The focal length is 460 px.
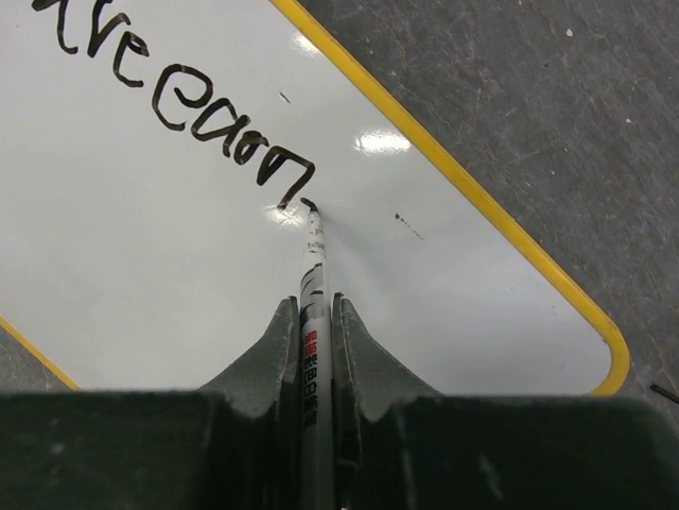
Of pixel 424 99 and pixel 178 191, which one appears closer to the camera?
pixel 178 191

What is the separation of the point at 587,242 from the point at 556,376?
26.6 centimetres

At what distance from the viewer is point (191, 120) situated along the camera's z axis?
0.191 m

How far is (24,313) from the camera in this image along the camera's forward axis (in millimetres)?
283

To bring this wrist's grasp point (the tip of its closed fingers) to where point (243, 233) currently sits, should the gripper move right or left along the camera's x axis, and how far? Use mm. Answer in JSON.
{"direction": "left", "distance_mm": 37}

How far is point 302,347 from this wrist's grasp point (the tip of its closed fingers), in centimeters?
4.8

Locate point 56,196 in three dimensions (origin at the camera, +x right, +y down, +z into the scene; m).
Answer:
(-0.147, -0.031, 0.232)

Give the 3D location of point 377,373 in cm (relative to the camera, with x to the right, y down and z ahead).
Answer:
(0.7, 2.2, 8.5)

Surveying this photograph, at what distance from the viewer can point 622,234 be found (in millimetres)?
420

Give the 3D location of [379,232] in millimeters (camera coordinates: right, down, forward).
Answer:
(16, -9, 186)

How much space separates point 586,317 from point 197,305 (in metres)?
0.175

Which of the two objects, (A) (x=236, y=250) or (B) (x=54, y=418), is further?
(A) (x=236, y=250)

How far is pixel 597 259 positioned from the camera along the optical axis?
0.412m

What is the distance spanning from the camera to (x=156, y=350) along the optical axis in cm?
25.7

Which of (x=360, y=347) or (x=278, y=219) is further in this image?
(x=278, y=219)

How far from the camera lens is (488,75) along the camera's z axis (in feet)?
1.348

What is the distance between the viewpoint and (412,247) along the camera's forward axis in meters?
0.185

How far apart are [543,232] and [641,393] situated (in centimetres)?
16.6

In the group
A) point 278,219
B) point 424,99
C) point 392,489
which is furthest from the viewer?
point 424,99

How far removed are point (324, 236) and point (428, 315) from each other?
0.055 metres

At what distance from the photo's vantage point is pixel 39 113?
21.4cm

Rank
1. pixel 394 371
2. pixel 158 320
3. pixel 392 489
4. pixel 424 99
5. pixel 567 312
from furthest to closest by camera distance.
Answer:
pixel 424 99, pixel 158 320, pixel 567 312, pixel 394 371, pixel 392 489

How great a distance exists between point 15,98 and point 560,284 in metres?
0.258

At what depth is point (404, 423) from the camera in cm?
3.3

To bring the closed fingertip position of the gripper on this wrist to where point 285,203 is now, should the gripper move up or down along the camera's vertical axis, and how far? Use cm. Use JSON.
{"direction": "up", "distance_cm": 3.9}

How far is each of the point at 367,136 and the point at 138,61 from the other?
102mm

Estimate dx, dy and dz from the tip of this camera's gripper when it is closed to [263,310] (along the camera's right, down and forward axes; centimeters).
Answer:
(-3.0, 1.0, 7.1)
